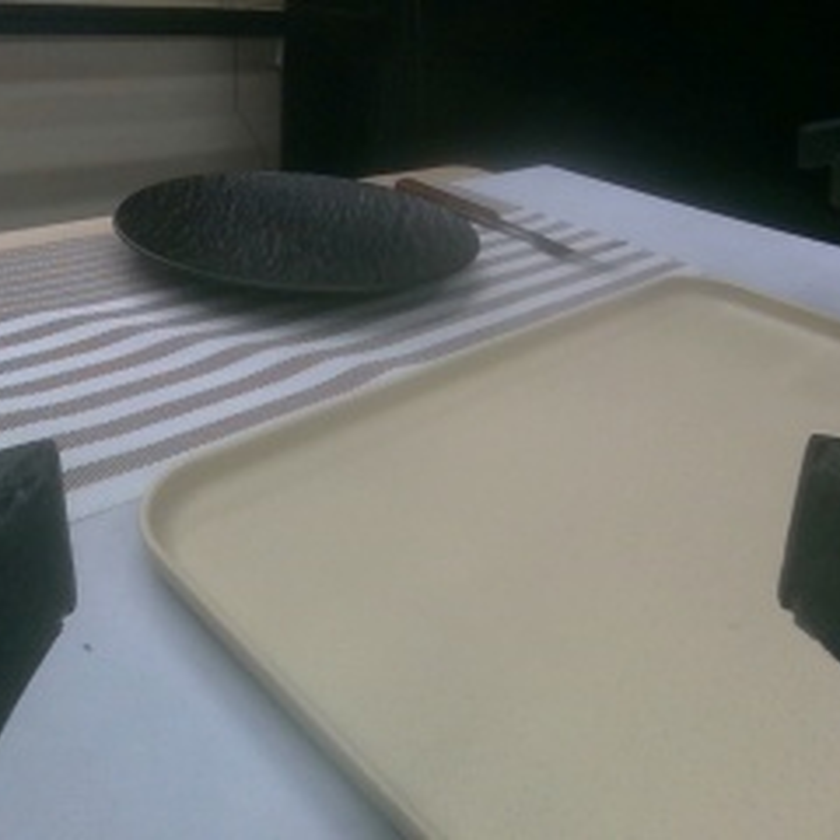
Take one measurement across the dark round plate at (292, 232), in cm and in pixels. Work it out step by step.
Real span ≈ 20.4 cm
Edge pixels: (117, 214), (476, 250)
Span in the image = √((476 - 117)² + (250 - 214)²) = 361 px
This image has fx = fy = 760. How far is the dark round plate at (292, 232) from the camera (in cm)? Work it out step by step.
Depth = focal length · real span / span in the image = 760 · 20.4 / 361 = 42.9 cm
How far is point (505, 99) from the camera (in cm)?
135.5
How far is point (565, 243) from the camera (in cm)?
52.3
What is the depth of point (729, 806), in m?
0.171
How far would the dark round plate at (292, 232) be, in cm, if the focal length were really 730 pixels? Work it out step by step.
Depth = focal length · real span / span in the image = 730 · 20.4 / 361 = 41.3 cm
